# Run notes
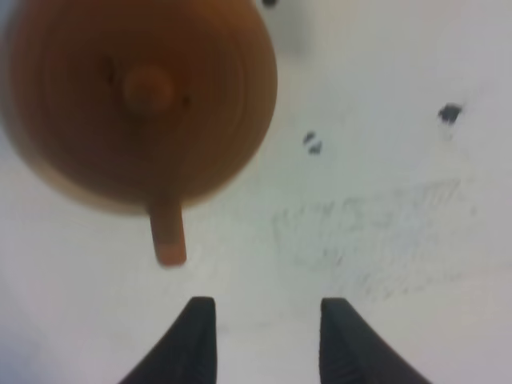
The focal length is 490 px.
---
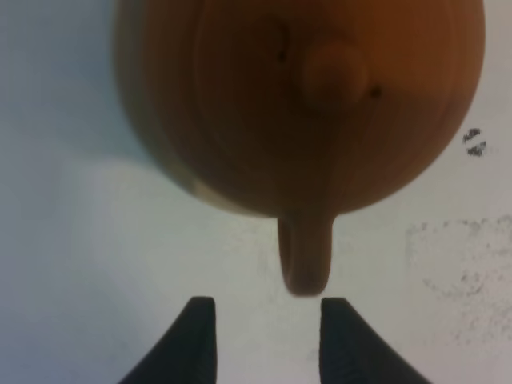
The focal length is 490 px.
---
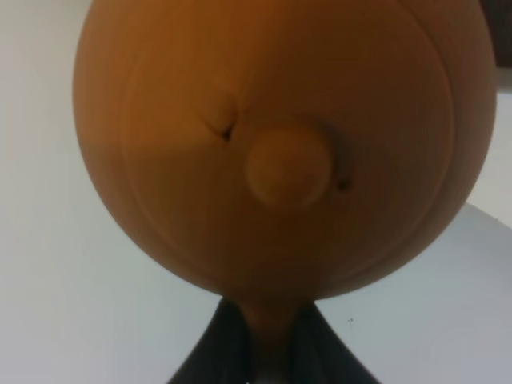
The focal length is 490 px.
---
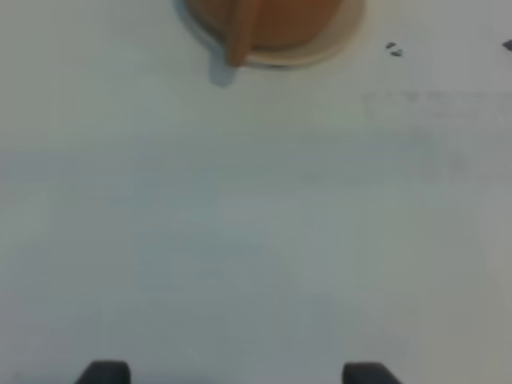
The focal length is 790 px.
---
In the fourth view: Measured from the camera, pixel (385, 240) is thirty-eight centimetres away.
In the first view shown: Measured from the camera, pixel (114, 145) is fourteen centimetres away.
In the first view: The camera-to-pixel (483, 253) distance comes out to twenty-six centimetres.
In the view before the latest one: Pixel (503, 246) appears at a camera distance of thirty-two centimetres.
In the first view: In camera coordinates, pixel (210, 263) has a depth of twenty-three centimetres.
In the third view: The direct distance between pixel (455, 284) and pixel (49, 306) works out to twenty-nine centimetres.
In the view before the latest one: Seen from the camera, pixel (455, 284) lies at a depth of thirty-three centimetres.
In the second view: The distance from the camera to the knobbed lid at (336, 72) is ten centimetres.
